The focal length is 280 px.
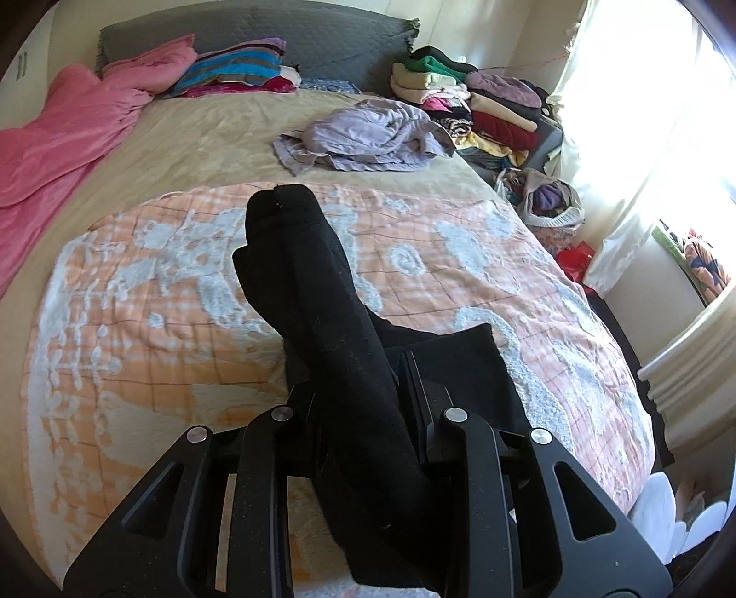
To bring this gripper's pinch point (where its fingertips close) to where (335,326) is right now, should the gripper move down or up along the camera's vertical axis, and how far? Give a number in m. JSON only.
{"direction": "up", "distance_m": 0.023}

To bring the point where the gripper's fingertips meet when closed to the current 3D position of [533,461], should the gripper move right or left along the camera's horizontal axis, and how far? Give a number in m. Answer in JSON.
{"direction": "right", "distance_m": 0.043}

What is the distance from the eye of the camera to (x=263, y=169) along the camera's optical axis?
53.8 centimetres

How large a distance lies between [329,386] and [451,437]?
41mm

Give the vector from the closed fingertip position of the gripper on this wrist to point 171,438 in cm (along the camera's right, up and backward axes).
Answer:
(-17.9, -9.9, -5.7)

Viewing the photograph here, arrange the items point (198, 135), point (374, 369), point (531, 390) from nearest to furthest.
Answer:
1. point (374, 369)
2. point (531, 390)
3. point (198, 135)

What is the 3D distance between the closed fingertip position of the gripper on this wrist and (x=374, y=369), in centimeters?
4.1

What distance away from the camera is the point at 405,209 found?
527 mm

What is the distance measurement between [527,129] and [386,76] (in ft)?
3.179

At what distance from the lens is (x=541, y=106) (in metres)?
1.310

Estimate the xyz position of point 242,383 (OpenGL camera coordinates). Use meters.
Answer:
(-0.121, -0.088, -0.246)

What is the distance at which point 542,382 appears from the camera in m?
0.323

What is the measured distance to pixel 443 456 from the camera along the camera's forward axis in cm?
6.7

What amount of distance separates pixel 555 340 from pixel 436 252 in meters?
0.251

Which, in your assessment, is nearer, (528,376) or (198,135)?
(528,376)

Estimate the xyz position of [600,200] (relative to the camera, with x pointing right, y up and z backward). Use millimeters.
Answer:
(1368, 543, -1176)

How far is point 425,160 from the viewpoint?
726 mm

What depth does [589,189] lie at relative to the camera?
123.3cm

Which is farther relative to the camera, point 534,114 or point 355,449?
point 534,114

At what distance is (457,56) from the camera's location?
5.153ft

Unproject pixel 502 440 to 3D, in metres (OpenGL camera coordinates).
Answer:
(0.040, -0.044, -0.069)

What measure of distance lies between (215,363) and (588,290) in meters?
1.700

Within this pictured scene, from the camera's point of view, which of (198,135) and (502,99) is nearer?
(198,135)

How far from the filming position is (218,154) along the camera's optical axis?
551mm

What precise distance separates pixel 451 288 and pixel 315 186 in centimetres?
31.9

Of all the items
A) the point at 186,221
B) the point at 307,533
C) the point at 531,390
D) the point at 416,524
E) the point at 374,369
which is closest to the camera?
the point at 416,524

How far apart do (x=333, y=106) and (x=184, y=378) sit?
119.5 cm
